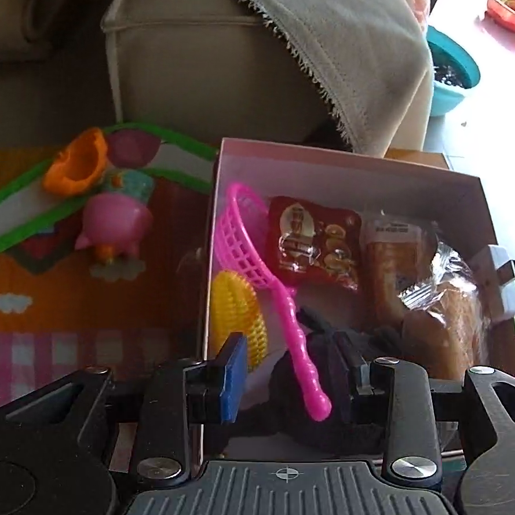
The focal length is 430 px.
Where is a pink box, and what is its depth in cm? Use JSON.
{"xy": [469, 191], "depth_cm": 31.3}
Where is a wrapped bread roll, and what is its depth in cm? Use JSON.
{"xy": [423, 284], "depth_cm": 23.3}
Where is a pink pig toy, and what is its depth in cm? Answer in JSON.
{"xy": [110, 226], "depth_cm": 27.1}
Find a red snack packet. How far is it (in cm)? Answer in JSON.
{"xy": [314, 240], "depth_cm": 30.6}
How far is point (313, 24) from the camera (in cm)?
28.0
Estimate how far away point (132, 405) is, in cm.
8.7
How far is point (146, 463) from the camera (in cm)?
6.1
